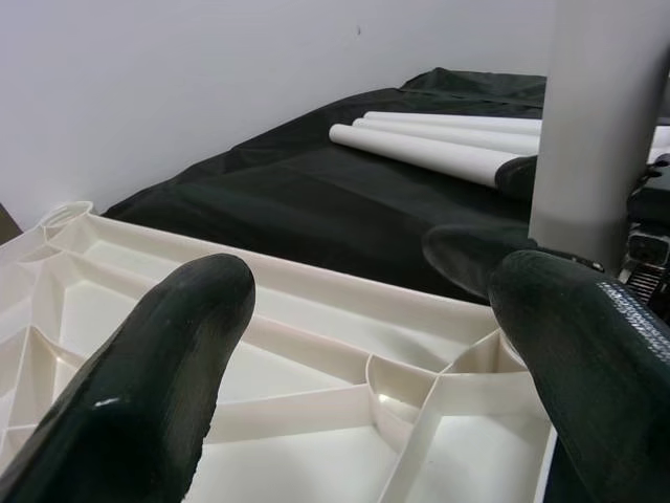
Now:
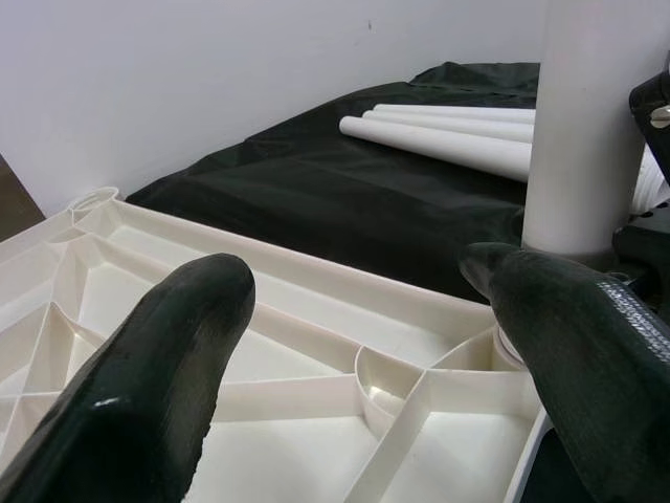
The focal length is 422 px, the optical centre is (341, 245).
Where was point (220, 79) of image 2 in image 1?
[204, 86]
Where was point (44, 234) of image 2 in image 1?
[15, 253]
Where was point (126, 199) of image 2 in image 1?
[101, 213]
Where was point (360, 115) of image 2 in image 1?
[351, 123]
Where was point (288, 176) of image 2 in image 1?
[276, 187]
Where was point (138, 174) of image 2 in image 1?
[119, 186]
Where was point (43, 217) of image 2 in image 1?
[18, 232]
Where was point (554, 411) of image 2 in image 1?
on the gripper
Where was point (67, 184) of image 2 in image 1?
[43, 198]
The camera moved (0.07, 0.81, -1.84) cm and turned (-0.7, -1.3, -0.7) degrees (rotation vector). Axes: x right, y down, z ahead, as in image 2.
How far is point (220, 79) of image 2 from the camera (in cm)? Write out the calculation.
Match in image 1: (204, 86)
Lens distortion: small
Corrected for the turn = (204, 86) rotated by (0.7, 1.3, 0.7) degrees = (216, 80)
Disparity in x = 216 - 220 = -4 px, too small to triangulate
Estimated depth ≈ 54.1 cm
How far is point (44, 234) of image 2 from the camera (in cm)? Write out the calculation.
Match in image 1: (15, 253)
Lens distortion: too large to triangulate
Estimated depth ≈ 41.0 cm
